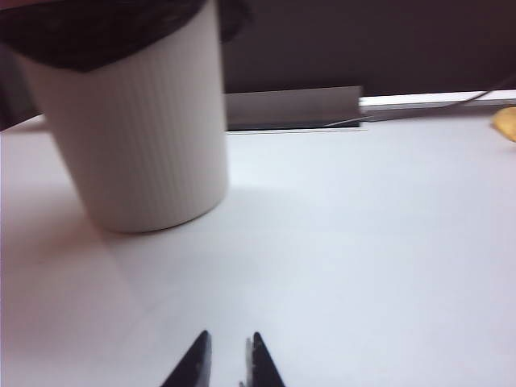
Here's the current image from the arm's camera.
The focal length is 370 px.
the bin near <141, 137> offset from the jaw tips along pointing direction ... 28.3 centimeters
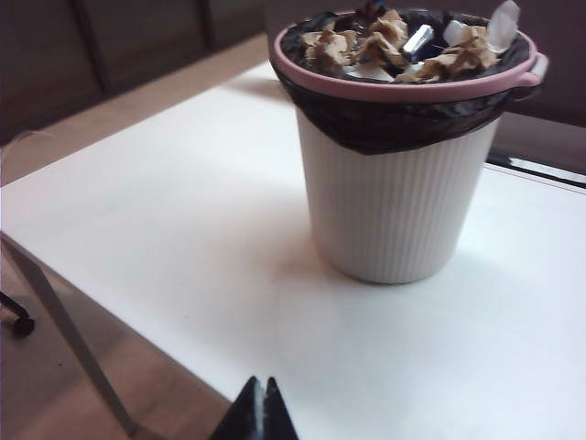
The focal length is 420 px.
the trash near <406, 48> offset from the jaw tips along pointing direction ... 36.8 centimeters
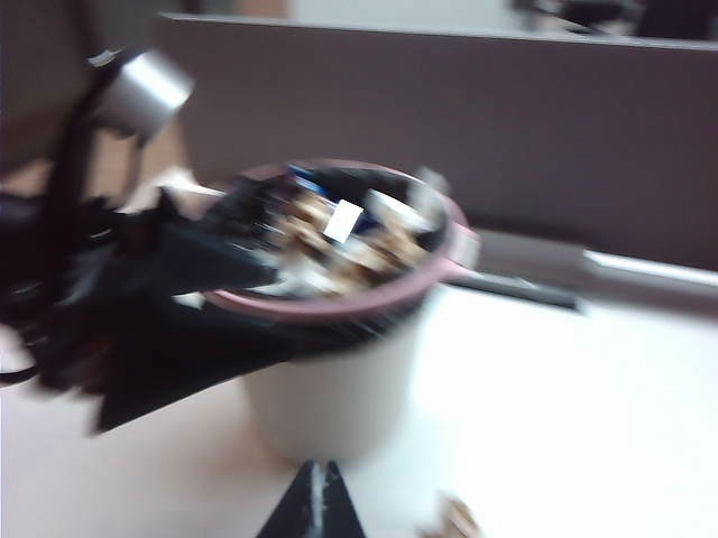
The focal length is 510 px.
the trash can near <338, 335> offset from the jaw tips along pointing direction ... 23.3 centimeters
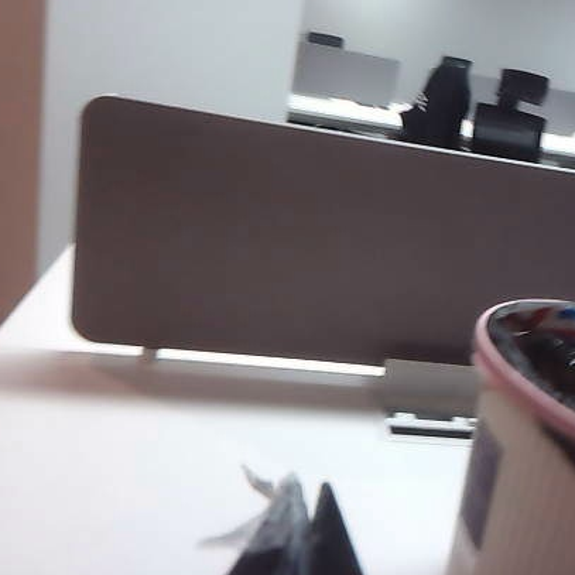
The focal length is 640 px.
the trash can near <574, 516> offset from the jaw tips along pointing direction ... 23.4 centimeters
